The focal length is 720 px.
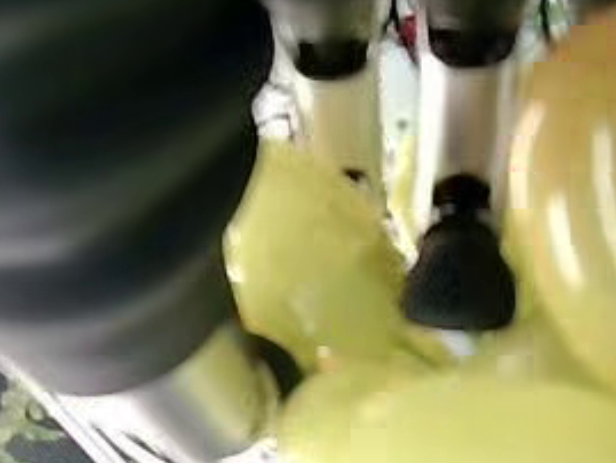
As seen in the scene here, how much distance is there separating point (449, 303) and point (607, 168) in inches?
1.62

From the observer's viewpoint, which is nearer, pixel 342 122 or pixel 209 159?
pixel 209 159

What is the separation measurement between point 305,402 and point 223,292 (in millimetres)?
27

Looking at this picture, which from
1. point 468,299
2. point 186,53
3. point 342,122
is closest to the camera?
point 186,53

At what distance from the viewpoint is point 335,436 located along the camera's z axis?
9.5cm

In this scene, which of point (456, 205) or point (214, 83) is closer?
point (214, 83)

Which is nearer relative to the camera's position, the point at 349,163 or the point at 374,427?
the point at 374,427

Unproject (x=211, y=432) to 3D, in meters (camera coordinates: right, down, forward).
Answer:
(-0.013, 0.027, 0.094)

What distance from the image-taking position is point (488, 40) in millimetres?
105

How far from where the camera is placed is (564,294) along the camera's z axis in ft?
0.224

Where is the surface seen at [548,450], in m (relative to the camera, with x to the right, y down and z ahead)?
(0.023, 0.021, 0.065)

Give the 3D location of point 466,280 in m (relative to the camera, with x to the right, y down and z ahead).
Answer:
(0.023, 0.007, 0.104)

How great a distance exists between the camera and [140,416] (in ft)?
0.292

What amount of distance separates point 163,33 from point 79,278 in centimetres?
2.3

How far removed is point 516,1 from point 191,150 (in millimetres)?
47

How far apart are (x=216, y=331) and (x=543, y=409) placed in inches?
1.57

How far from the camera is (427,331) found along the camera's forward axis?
0.109 m

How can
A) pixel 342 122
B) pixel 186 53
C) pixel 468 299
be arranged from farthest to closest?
pixel 342 122
pixel 468 299
pixel 186 53

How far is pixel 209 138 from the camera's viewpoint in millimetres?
69

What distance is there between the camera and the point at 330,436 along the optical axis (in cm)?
9.6

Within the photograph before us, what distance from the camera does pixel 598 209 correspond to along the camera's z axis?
2.54 inches

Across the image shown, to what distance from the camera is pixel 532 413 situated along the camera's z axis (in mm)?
69

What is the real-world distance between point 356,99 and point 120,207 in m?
0.073
